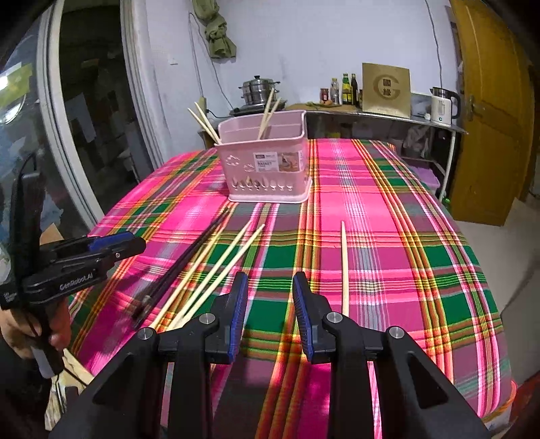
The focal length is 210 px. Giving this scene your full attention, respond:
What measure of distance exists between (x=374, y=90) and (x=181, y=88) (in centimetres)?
121.1

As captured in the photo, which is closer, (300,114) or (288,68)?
(300,114)

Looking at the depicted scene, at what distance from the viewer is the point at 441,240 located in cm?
21.5

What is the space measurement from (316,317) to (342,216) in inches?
9.27

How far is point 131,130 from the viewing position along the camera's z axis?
4.849ft

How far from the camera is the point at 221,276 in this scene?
23.7cm

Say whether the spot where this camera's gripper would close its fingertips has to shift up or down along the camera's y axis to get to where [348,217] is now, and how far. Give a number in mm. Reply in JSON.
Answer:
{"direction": "up", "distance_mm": 50}

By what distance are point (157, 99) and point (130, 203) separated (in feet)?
3.11

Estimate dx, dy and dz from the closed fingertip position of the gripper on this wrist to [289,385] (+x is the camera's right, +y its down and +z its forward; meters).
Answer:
(0.016, 0.093, 0.004)

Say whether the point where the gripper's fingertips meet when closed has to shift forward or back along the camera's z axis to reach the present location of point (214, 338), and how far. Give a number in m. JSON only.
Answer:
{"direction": "back", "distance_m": 0.063}

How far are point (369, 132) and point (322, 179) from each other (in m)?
1.26

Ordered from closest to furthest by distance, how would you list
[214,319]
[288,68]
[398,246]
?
1. [214,319]
2. [398,246]
3. [288,68]

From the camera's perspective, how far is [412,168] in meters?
1.21

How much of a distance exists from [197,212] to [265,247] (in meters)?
0.17

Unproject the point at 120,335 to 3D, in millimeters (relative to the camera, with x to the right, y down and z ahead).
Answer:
(-179, 131, 176)

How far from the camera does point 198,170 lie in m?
0.55

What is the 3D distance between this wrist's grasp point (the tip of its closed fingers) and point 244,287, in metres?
0.03

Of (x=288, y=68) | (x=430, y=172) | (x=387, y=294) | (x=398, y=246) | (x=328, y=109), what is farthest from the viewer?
(x=288, y=68)

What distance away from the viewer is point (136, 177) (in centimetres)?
204.4

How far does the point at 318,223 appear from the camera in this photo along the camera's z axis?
288 mm

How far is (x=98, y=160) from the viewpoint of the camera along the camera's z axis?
80.06 inches

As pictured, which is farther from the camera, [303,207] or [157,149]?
[157,149]

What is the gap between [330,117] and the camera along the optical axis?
4.370 feet

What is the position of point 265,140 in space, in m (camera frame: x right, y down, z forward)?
(-0.005, -0.125, 0.287)

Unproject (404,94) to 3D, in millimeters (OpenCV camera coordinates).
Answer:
(761, -741, 794)

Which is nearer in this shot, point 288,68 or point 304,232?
point 304,232

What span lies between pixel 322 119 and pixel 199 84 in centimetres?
95.3
